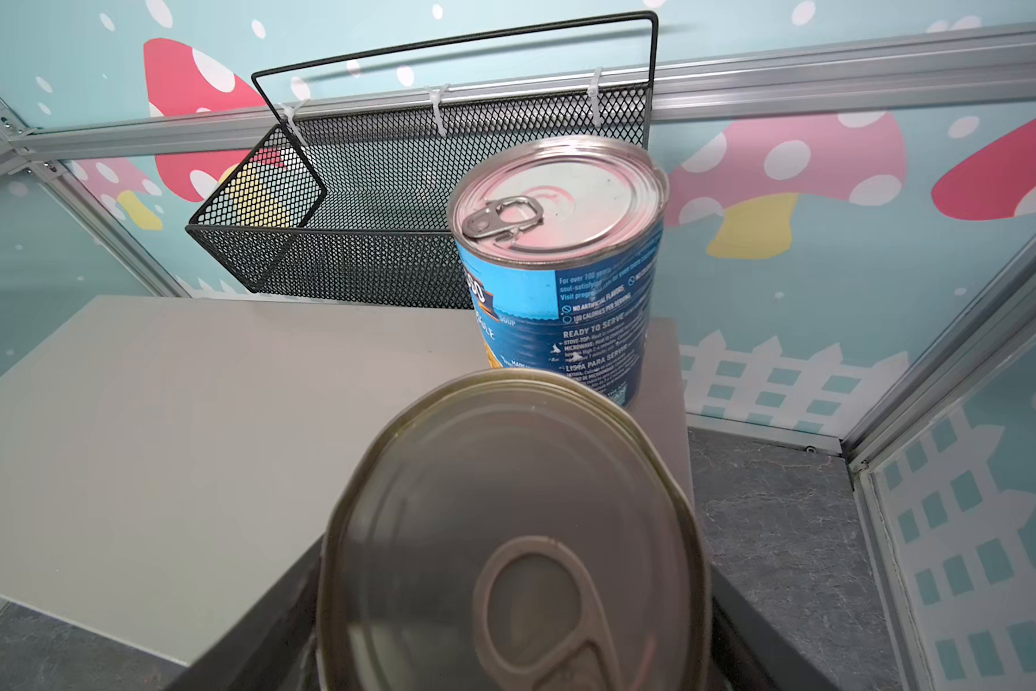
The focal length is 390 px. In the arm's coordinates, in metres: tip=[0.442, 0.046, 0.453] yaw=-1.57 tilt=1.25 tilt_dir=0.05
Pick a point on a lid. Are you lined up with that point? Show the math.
Lid: pixel (564, 198)
Where the gripper would land if it went straight down: (530, 627)
Error right in the image: about 0.029 m
Error up in the image: about 0.110 m
Image right, in the arm's axes = (cos(yaw), sin(yaw)) = (cos(-1.57), sin(-1.57)) = (0.001, -1.000)
Image up, in the arm's axes = (-sin(yaw), cos(yaw)) = (1.000, 0.001)
Move = error right * image right + error up * image up = 0.029 * (0.001, -1.000) + 0.110 * (1.000, 0.001) = (0.110, -0.029) m
New position = tip + move = (0.442, 0.046) + (0.110, -0.029) = (0.552, 0.017) m
Distance to move = sqrt(0.110^2 + (-0.029)^2) = 0.114 m
Lined up (within 0.02 m)? 0.114 >= 0.02, so no
